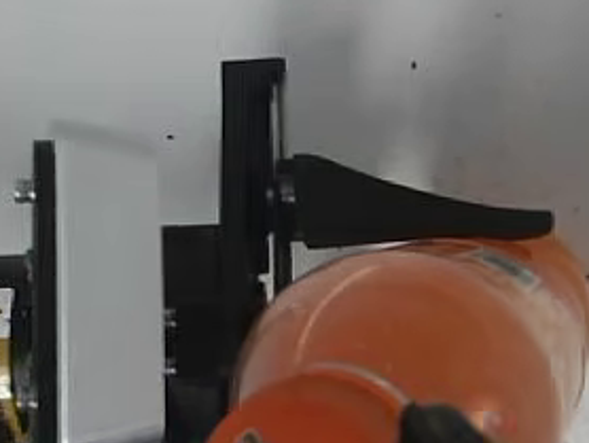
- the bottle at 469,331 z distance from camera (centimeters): 18
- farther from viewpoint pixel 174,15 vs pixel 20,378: pixel 174,15
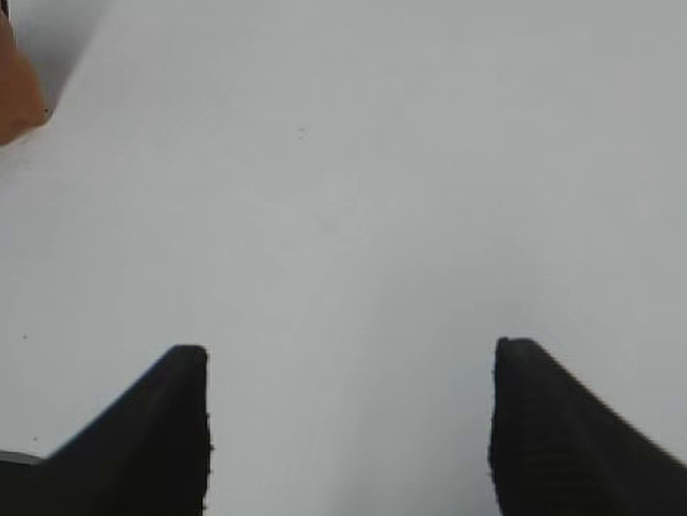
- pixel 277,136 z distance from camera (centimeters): 48
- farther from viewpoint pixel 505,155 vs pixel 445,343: pixel 505,155
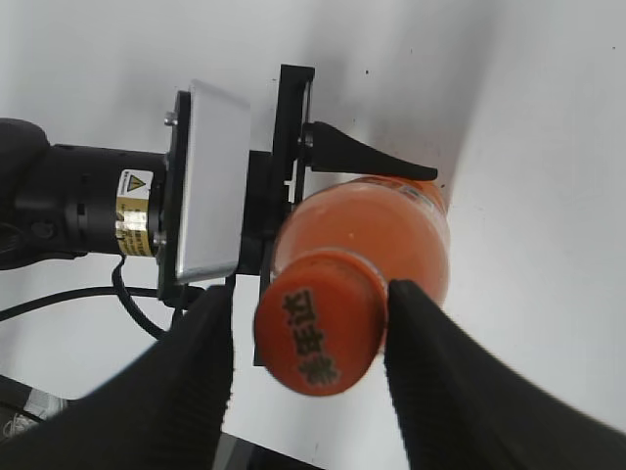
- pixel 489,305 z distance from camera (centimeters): 32
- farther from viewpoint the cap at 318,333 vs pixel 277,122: pixel 277,122
